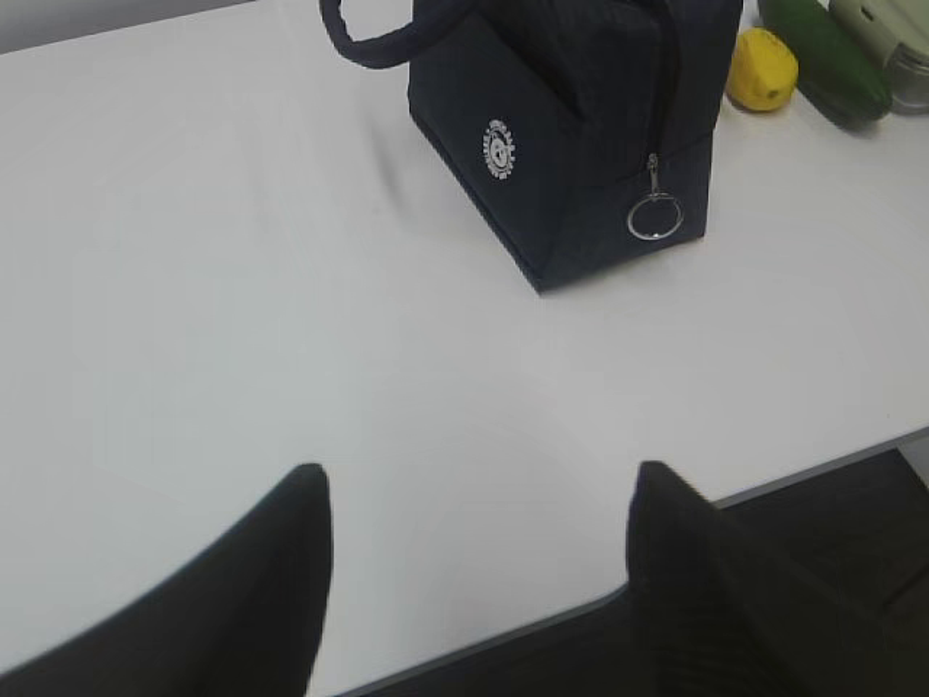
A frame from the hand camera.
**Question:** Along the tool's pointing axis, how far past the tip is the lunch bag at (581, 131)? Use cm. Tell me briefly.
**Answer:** That'd be 25.4 cm.

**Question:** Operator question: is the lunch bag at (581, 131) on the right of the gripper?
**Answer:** yes

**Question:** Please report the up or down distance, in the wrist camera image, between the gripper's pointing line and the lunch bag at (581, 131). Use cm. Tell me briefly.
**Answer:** Move 3.6 cm up.

